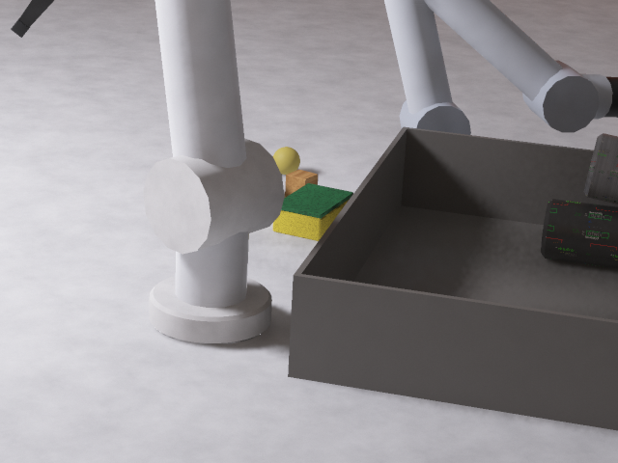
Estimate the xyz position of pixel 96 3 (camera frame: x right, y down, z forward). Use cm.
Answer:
(-48.0, -51.5, 334.8)

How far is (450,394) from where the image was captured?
5.174 ft

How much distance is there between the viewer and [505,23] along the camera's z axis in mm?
2122

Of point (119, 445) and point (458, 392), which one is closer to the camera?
point (119, 445)

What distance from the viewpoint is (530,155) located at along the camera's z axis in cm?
208.3

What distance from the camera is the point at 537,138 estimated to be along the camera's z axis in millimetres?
2526

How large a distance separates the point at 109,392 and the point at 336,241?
339mm

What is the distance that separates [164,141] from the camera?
2401 mm

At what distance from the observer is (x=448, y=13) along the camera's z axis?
6.941 ft

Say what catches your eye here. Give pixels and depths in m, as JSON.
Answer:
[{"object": "ball", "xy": [287, 159], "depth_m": 2.247}]

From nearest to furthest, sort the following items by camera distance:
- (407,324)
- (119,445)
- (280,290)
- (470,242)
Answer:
(119,445) → (407,324) → (280,290) → (470,242)

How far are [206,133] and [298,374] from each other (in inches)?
11.17

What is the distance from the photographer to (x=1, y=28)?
3074 mm

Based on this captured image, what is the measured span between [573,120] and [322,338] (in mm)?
714

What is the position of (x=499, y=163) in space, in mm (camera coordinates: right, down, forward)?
(270, -96, 2098)

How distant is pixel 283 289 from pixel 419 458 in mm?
436

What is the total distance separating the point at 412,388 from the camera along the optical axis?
1586mm

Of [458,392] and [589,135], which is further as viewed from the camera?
[589,135]
